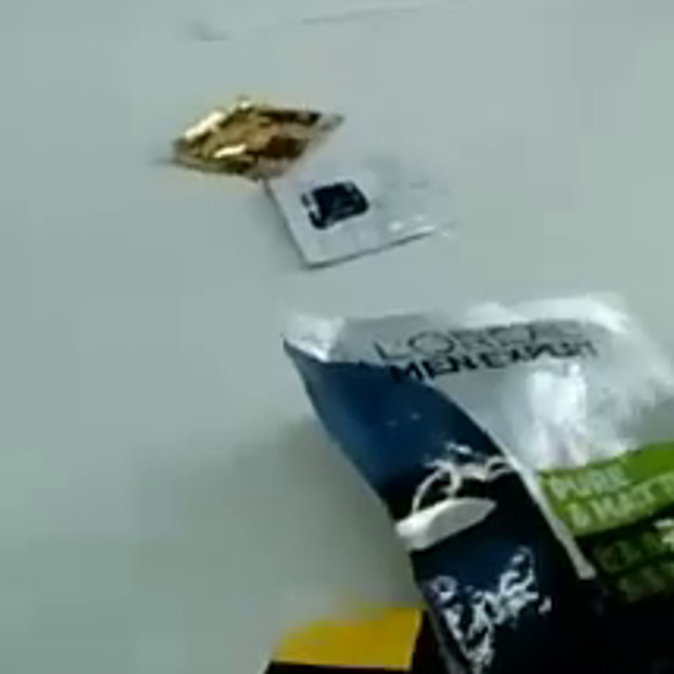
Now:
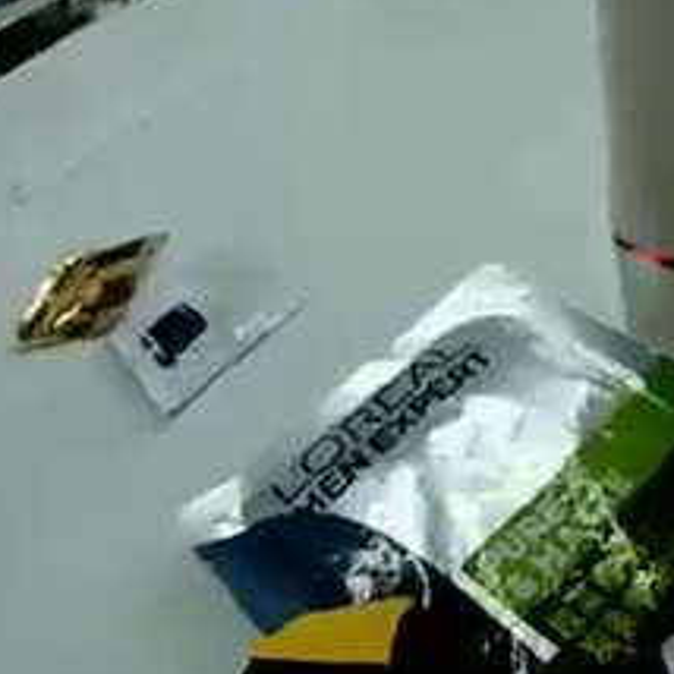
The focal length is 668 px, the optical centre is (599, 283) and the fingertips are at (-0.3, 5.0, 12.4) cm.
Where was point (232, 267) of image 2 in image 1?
[406, 171]
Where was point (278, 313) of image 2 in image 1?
[435, 223]
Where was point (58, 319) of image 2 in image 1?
[219, 150]
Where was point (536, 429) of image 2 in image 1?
[621, 415]
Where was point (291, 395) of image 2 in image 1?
[426, 292]
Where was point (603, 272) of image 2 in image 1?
out of view
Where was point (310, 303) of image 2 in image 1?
[459, 227]
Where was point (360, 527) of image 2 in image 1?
[452, 406]
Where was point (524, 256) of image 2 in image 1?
[642, 290]
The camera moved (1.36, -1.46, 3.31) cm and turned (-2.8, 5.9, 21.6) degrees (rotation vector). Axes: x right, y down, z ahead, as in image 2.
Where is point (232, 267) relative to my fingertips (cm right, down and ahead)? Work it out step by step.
Match in image 1: (406, 171)
Lens distortion: too large to triangulate
Depth by eye ≈ 21.8 cm
Right of the camera ≈ -13.5 cm
Down from the camera ≈ -0.6 cm
From the fingertips = (right, down, depth) - fingertips = (-13.5, -0.6, 21.8) - (-0.3, 5.0, 12.4) = (-13.2, -5.6, 9.4) cm
Would closing now pinch that exact spot? no
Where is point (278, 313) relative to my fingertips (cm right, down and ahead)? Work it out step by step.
Match in image 1: (435, 223)
Lens distortion: too large to triangulate
Depth by eye ≈ 19.7 cm
Right of the camera ≈ -10.3 cm
Down from the camera ≈ 1.0 cm
From the fingertips = (right, down, depth) - fingertips = (-10.3, 1.0, 19.7) - (-0.3, 5.0, 12.4) = (-10.0, -4.0, 7.3) cm
Would closing now pinch that exact spot? no
